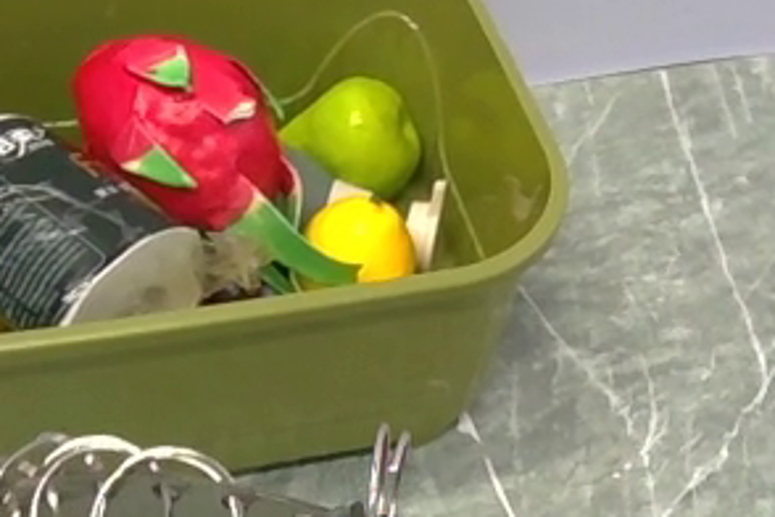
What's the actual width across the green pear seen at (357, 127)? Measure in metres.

0.072 m

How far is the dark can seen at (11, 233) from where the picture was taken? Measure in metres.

0.439 m

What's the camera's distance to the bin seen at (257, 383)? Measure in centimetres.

48.0 cm

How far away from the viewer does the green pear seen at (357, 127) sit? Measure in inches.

24.4 in

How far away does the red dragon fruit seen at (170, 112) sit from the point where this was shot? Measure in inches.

19.8 in

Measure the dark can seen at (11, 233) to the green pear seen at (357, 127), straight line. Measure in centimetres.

24.6 cm

